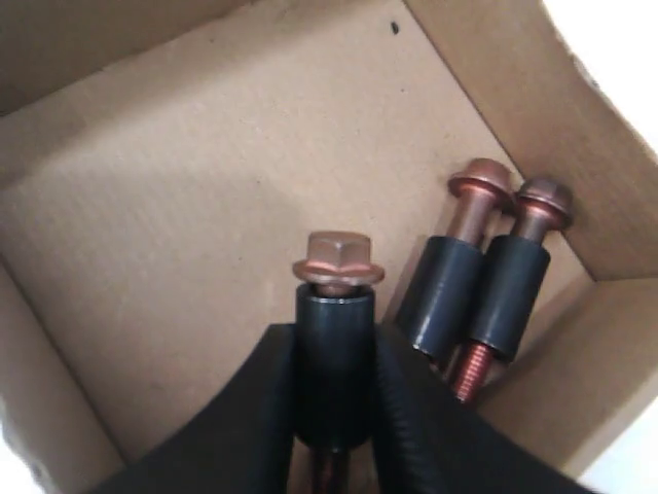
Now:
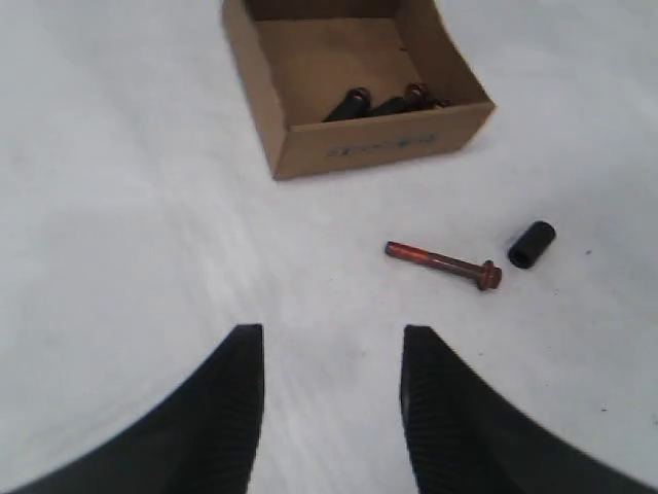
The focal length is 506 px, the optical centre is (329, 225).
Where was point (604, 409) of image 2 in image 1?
out of view
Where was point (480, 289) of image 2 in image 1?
out of view
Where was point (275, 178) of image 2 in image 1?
out of view
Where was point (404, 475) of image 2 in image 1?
out of view
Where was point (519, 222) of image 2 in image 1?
out of view
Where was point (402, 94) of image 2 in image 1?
[451, 222]
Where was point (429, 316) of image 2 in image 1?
out of view
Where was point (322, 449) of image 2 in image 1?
out of view
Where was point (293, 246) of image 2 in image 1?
out of view
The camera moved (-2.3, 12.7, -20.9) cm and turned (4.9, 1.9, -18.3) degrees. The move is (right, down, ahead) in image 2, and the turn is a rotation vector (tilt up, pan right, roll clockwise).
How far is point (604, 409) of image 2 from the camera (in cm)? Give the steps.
Match in image 1: out of view, so can't triangulate
Depth by eye ≈ 30.3 cm
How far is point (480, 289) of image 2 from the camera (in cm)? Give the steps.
Match in image 1: out of view, so can't triangulate
Depth by eye ≈ 32.1 cm
